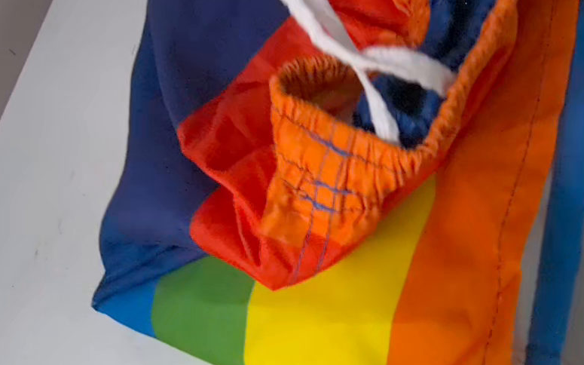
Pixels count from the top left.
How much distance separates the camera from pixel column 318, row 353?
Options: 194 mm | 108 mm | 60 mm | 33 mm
194 mm
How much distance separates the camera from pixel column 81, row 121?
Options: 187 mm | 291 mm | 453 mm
453 mm
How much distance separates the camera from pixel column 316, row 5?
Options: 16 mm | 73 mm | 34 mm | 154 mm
154 mm
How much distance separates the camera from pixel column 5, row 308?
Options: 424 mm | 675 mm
424 mm
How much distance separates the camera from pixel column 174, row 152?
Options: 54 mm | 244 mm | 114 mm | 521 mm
244 mm
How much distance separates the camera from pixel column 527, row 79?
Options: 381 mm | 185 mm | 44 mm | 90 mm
185 mm
